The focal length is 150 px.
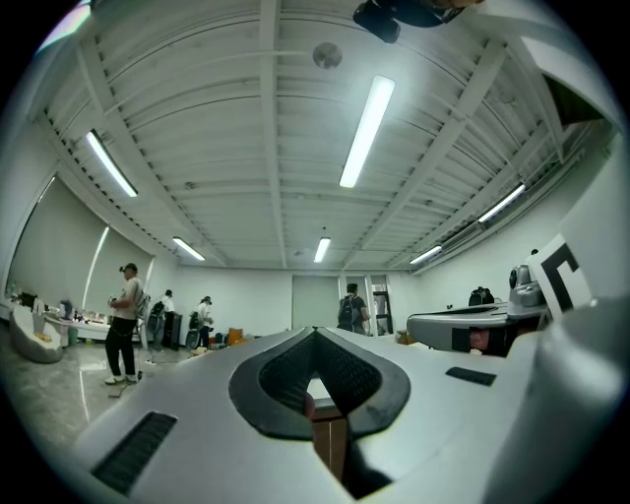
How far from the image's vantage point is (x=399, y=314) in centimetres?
458.4

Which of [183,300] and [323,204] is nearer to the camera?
[323,204]

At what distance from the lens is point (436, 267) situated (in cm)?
452.5

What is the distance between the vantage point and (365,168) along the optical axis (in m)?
1.739

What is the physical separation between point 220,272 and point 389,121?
17.357ft

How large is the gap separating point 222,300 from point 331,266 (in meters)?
3.591

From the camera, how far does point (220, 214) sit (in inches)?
94.02

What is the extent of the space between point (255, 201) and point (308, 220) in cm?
100.5

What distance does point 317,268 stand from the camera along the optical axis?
4868 mm

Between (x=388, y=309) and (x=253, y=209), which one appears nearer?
(x=253, y=209)

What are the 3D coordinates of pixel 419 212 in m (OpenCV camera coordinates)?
(2.057, -0.801, 2.520)

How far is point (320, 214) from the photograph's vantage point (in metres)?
2.562

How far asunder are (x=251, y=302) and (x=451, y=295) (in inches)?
254.60

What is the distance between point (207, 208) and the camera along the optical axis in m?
2.216

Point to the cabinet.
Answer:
(330, 444)

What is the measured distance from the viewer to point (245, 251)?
3824mm

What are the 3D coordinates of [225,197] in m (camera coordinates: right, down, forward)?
(-1.398, -0.872, 2.054)

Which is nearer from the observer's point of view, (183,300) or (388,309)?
(183,300)
